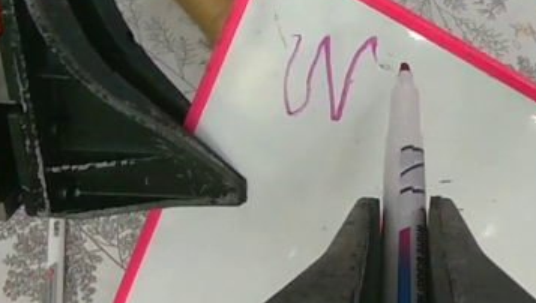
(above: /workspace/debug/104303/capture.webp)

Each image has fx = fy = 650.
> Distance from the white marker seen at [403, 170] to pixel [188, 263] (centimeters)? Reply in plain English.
The estimated distance from the white marker seen at [403, 170] to pixel [188, 263] is 19.8 cm.
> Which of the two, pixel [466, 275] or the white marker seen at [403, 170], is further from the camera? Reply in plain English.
Of pixel [466, 275] and the white marker seen at [403, 170], the more distant from the viewpoint is the white marker seen at [403, 170].
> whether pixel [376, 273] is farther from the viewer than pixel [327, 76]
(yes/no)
No
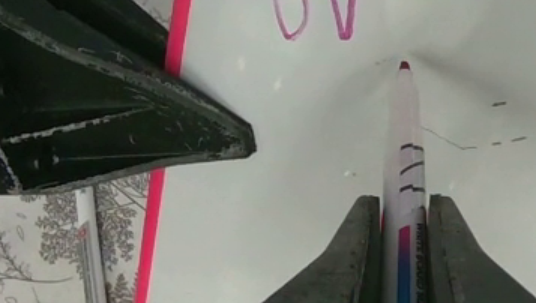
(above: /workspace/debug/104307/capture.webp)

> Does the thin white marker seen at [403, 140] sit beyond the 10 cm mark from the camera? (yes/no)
Yes
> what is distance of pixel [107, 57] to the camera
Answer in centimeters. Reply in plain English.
The z-distance from the camera to pixel [107, 57] is 22.3 cm.
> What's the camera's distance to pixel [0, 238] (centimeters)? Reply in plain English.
Pixel [0, 238] appears at a camera distance of 42.2 cm.
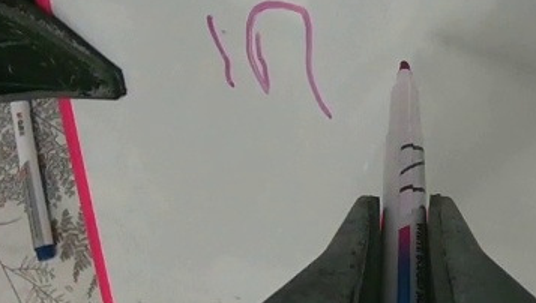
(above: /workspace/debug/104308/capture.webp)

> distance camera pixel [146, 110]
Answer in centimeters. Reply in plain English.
From where the picture was taken, pixel [146, 110] is about 27.4 cm away.
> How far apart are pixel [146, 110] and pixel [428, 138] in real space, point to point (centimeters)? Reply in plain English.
The estimated distance from pixel [428, 138] to pixel [146, 110] is 11.5 cm.
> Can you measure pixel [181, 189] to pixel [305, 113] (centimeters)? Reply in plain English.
Pixel [181, 189] and pixel [305, 113] are 7.6 cm apart.
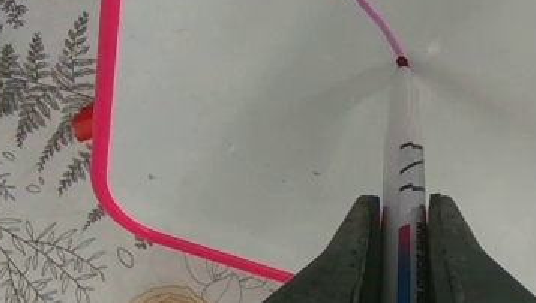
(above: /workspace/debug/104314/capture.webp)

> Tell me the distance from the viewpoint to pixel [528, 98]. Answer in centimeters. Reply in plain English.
The distance between the lens and pixel [528, 98] is 18.4 cm.
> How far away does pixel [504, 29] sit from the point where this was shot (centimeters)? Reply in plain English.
The distance between the lens and pixel [504, 29] is 17.4 cm.
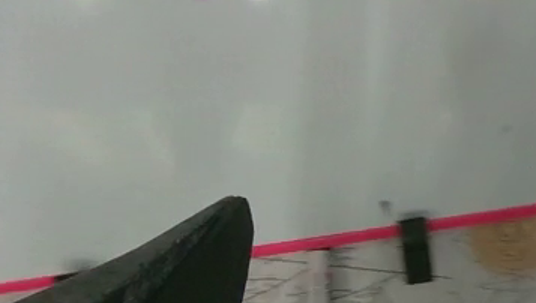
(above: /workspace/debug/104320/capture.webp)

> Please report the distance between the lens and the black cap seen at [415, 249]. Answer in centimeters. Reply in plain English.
In camera coordinates, the black cap seen at [415, 249] has a depth of 27.9 cm.
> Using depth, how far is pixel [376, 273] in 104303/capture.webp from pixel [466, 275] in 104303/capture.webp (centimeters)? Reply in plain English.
As the crow flies, pixel [376, 273] in 104303/capture.webp to pixel [466, 275] in 104303/capture.webp is 1.3 cm.
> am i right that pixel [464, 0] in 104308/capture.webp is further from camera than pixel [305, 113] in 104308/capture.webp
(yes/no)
No
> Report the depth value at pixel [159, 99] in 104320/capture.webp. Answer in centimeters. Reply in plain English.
Relative to the camera, pixel [159, 99] in 104320/capture.webp sits at a depth of 27.4 cm.
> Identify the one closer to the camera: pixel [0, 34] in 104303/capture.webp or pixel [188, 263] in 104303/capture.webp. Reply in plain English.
Comparing how far pixel [0, 34] in 104303/capture.webp and pixel [188, 263] in 104303/capture.webp are from the camera, the nearer is pixel [0, 34] in 104303/capture.webp.
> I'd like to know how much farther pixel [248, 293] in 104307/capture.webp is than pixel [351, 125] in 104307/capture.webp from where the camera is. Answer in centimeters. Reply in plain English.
Seen from the camera, pixel [248, 293] in 104307/capture.webp lies further off than pixel [351, 125] in 104307/capture.webp by about 6.6 cm.
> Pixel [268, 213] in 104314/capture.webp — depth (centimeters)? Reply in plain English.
The estimated depth of pixel [268, 213] in 104314/capture.webp from the camera is 23.8 cm.
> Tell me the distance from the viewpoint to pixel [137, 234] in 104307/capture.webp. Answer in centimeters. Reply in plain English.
The distance from the camera to pixel [137, 234] in 104307/capture.webp is 40.9 cm.
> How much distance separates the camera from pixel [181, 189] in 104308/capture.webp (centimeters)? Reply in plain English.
The camera sees pixel [181, 189] in 104308/capture.webp at a depth of 29.1 cm.
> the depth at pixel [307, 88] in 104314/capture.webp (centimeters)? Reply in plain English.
The distance from the camera to pixel [307, 88] in 104314/capture.webp is 20.4 cm.
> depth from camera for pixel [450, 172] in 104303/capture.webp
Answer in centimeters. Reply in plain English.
As far as I can tell, pixel [450, 172] in 104303/capture.webp is 25.7 cm from the camera.
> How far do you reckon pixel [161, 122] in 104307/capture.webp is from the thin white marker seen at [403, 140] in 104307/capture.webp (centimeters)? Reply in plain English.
The actual distance between pixel [161, 122] in 104307/capture.webp and the thin white marker seen at [403, 140] in 104307/capture.webp is close to 10.6 cm.
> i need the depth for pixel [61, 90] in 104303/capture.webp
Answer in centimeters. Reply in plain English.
The z-distance from the camera to pixel [61, 90] in 104303/capture.webp is 27.3 cm.
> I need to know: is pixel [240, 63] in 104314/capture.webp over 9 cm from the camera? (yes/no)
Yes
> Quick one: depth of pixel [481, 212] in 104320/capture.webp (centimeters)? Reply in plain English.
The image puts pixel [481, 212] in 104320/capture.webp at a depth of 27.8 cm.
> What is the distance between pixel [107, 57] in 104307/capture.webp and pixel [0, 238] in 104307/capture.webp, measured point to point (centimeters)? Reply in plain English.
A straight line from pixel [107, 57] in 104307/capture.webp to pixel [0, 238] in 104307/capture.webp would be 23.7 cm long.
